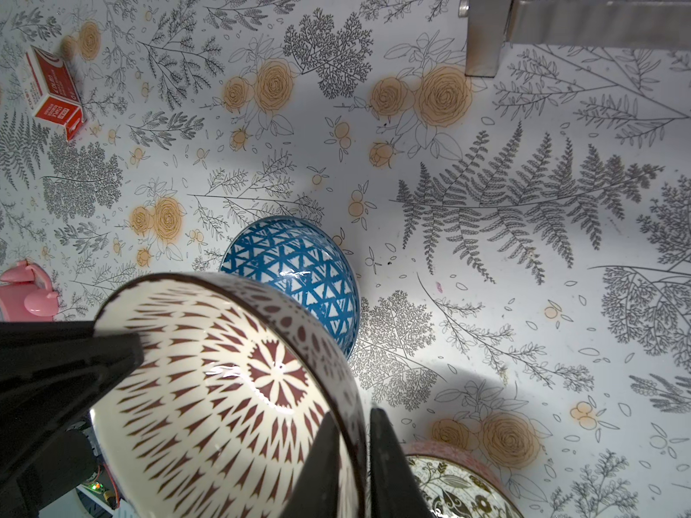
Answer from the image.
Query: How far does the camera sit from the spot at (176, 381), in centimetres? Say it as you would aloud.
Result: Thirteen centimetres.
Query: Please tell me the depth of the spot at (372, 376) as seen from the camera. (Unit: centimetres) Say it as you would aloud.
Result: Twenty-four centimetres.
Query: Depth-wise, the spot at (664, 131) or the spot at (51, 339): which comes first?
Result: The spot at (51, 339).
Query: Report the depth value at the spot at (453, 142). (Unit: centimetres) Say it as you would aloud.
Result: Twenty-one centimetres.
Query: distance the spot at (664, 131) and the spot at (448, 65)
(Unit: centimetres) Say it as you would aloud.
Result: Fourteen centimetres.
